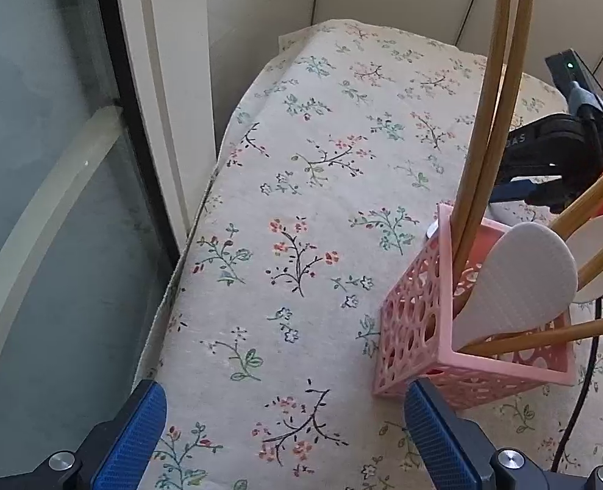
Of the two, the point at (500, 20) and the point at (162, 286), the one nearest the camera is the point at (500, 20).
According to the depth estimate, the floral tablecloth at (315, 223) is 27.7 centimeters from the camera.
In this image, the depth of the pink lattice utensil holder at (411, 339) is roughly 17.6 centimeters.
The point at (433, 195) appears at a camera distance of 31.6 centimeters.
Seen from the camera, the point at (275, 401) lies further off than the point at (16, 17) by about 12.6 centimeters.
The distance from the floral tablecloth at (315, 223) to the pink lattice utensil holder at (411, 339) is 12.6 centimeters.
